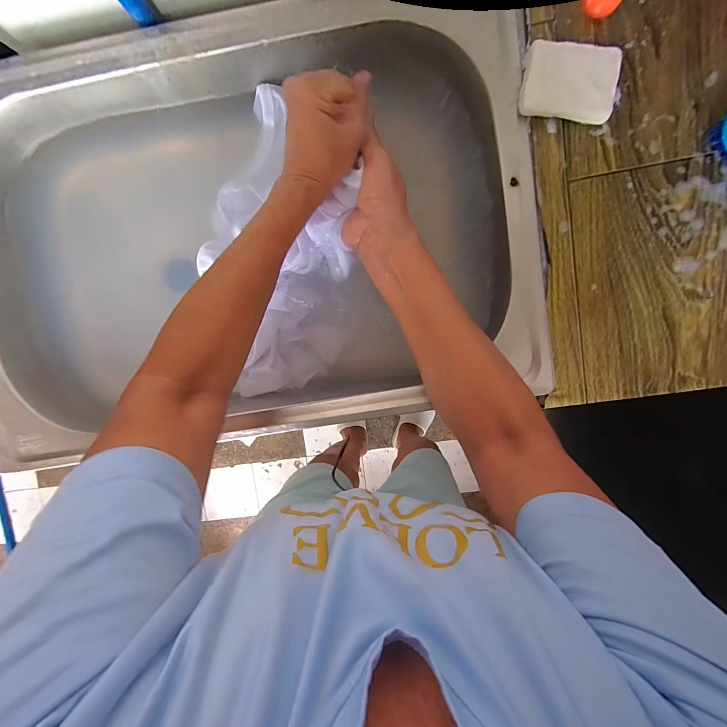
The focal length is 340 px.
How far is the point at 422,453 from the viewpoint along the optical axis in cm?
65.6

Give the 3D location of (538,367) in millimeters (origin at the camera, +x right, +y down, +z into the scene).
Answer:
(177, 4, 346)

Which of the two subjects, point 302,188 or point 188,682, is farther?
point 302,188

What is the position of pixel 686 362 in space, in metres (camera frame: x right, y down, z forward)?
(0.323, -0.001, 0.343)

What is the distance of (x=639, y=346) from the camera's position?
13.47 inches

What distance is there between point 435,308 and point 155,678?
278 mm

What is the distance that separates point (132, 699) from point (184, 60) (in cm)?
46.7

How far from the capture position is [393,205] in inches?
12.08

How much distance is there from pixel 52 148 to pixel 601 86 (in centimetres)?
56.3

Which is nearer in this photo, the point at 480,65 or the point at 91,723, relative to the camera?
the point at 91,723

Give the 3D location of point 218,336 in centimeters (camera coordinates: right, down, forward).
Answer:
(-11.7, -2.1, 27.7)

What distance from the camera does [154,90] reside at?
35.3 centimetres

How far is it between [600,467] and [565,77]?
924mm

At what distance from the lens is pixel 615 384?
34.8cm

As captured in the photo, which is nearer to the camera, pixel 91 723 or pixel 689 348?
pixel 91 723

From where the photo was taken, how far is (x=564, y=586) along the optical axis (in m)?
0.178

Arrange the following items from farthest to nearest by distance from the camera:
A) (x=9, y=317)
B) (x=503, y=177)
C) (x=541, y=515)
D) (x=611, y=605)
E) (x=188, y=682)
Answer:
(x=9, y=317)
(x=503, y=177)
(x=541, y=515)
(x=611, y=605)
(x=188, y=682)

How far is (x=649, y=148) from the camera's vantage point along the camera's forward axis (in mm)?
319

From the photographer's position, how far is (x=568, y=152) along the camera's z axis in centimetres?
32.3

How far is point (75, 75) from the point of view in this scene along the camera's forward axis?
12.89 inches

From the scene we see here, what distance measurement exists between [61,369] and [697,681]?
56.4cm

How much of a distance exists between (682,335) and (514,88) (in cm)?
28.7

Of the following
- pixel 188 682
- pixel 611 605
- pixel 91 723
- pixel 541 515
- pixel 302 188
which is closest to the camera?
pixel 91 723
